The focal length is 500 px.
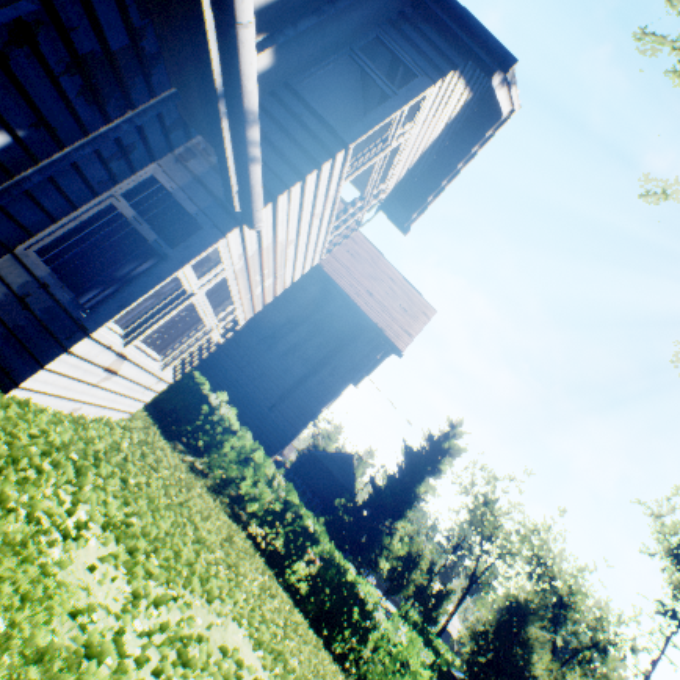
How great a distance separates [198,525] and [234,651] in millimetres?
2544

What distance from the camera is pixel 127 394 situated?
26.0 ft

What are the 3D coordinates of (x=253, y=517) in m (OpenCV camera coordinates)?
(-2.13, 4.49, 13.98)

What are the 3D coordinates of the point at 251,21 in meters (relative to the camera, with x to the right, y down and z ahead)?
(-0.47, -1.72, 2.60)

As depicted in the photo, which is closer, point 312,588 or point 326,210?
point 326,210

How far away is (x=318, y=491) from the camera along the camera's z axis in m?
44.9

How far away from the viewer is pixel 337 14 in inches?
222

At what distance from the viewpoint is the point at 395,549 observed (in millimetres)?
39583

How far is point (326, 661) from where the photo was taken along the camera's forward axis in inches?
445

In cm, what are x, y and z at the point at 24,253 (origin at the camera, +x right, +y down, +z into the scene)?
(-308, -91, 536)

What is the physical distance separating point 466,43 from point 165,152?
13.1 ft

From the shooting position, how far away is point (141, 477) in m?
7.76

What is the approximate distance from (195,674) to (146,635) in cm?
71

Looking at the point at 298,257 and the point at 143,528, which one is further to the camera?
the point at 298,257

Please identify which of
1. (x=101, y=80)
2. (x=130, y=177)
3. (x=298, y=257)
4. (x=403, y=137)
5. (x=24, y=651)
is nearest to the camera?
(x=24, y=651)

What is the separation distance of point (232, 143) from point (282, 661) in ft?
24.6

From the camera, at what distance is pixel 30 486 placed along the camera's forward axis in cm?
448

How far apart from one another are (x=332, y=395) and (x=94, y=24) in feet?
50.5

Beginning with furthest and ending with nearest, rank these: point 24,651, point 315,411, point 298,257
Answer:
1. point 315,411
2. point 298,257
3. point 24,651

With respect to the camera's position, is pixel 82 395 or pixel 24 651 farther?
pixel 82 395

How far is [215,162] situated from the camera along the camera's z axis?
5.78m

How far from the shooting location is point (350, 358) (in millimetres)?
18778

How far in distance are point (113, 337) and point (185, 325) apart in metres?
2.77
